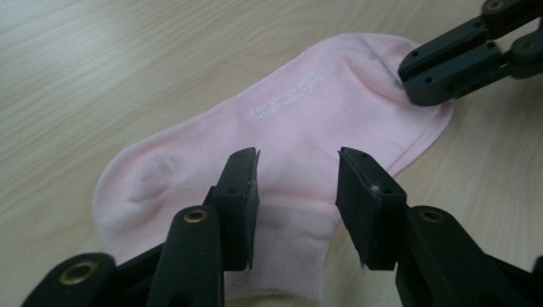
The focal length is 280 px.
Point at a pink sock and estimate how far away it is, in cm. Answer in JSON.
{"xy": [328, 104], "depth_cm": 14.9}
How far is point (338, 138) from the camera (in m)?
0.139
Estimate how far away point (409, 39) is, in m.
0.195
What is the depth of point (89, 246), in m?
0.112
